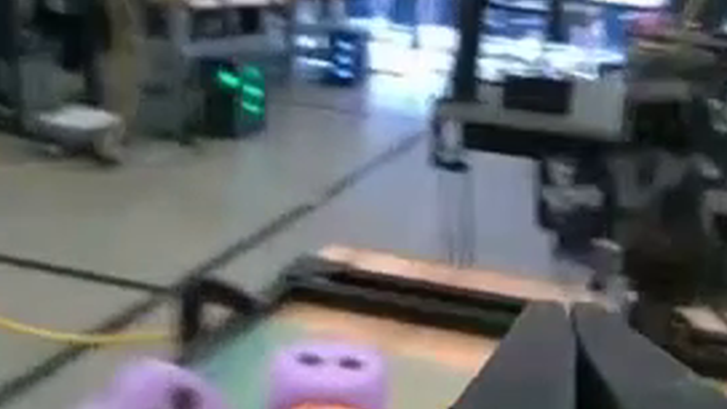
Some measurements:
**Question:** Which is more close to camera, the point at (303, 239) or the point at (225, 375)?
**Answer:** the point at (225, 375)

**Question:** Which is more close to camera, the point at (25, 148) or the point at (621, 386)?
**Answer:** the point at (621, 386)

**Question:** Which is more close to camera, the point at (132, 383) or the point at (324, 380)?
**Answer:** the point at (132, 383)

